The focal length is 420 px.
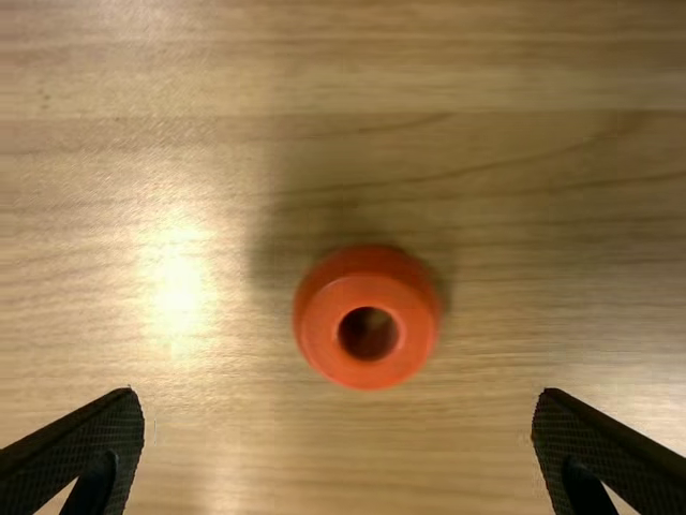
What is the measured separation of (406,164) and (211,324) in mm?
80

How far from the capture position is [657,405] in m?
0.143

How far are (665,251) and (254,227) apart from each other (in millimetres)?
125

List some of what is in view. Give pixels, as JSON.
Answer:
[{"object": "orange ring", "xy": [367, 362]}]

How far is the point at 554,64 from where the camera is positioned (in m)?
0.109

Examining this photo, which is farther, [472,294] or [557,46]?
[472,294]

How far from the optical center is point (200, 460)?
15.7 centimetres

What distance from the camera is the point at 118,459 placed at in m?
0.086

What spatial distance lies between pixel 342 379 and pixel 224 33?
0.099 meters

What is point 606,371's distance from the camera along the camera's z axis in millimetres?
139

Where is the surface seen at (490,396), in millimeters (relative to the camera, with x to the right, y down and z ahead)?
(53, 48, 144)

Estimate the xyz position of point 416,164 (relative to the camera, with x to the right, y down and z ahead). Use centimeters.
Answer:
(2.3, -2.7, 11.8)

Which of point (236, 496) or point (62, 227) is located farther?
point (236, 496)

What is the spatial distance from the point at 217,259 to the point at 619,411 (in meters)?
0.147

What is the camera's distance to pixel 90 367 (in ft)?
0.473

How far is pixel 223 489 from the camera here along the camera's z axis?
0.162 metres

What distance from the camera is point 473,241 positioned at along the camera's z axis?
12.5 cm

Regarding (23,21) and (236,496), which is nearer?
(23,21)
